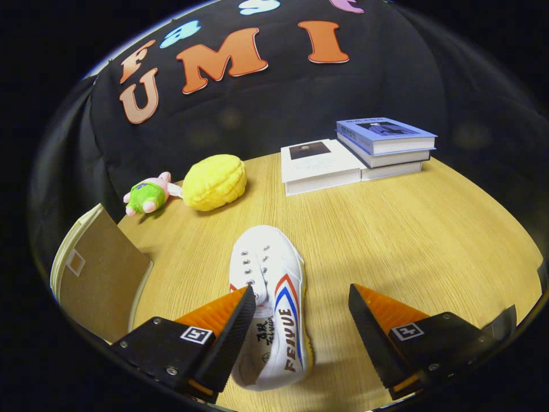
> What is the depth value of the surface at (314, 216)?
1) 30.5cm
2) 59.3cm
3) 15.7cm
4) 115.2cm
1
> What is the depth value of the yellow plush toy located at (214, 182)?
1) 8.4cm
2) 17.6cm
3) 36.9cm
3
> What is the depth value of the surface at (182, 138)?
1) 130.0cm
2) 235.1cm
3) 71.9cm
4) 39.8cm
3
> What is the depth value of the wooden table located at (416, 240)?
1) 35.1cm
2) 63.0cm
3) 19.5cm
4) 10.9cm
3
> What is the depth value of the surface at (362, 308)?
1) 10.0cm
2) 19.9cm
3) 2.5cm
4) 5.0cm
1
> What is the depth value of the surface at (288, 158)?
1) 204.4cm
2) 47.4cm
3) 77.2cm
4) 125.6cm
2
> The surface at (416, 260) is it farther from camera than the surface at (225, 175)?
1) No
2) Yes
1
